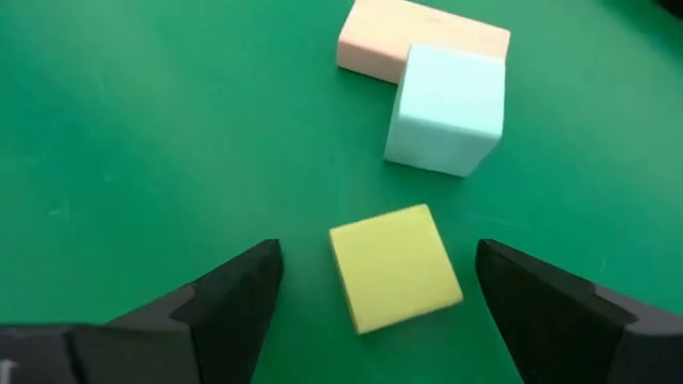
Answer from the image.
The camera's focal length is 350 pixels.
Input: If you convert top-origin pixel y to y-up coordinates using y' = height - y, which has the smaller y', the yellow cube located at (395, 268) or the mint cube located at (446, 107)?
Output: the yellow cube
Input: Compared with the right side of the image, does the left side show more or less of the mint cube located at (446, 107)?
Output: less
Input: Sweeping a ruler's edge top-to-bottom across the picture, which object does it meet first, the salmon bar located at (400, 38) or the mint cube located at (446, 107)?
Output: the salmon bar
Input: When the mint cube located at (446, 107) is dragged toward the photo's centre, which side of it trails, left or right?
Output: right
